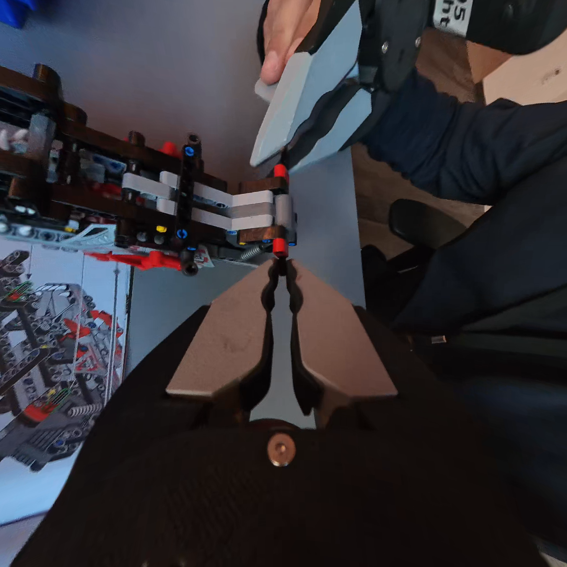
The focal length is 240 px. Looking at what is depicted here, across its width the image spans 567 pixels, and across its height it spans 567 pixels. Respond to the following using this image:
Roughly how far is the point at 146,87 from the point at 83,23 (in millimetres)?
61

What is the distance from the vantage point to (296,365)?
0.240ft

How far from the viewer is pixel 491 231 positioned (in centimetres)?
30.0

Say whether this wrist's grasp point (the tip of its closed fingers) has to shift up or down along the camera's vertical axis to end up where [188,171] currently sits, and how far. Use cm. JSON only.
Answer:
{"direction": "up", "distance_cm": 4.9}

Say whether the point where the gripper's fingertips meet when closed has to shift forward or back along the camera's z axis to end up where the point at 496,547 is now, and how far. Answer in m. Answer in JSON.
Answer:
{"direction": "back", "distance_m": 0.114}

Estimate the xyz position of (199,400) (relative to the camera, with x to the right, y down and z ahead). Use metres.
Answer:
(-0.022, 0.031, 0.063)

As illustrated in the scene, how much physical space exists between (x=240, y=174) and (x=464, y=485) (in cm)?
25.1

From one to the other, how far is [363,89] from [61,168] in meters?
0.190

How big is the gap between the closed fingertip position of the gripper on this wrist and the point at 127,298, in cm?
11.9

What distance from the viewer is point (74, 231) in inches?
4.45

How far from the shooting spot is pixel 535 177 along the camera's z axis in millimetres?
282

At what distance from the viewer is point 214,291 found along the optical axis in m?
0.204

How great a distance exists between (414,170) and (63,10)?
43.5cm

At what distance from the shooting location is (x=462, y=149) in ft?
1.118

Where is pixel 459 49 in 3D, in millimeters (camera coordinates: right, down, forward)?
(1688, -2247, 2287)

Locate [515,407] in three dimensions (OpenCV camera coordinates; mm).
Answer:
(235, 126, 242)

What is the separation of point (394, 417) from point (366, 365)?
0.015 m

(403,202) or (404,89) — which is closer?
(404,89)

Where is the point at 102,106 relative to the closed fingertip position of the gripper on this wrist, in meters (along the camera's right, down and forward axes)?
(-0.144, -0.126, 0.037)

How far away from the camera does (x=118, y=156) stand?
4.78 inches

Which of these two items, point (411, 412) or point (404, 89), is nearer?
point (411, 412)

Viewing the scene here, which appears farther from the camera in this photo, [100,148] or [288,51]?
[288,51]

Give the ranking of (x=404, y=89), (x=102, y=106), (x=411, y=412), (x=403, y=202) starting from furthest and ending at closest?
(x=403, y=202) → (x=404, y=89) → (x=102, y=106) → (x=411, y=412)

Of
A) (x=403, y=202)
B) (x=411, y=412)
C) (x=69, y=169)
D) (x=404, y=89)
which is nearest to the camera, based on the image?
(x=411, y=412)

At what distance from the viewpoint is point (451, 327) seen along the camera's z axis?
0.301 metres

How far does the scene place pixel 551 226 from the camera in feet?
0.826

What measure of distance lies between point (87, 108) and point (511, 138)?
0.459 metres
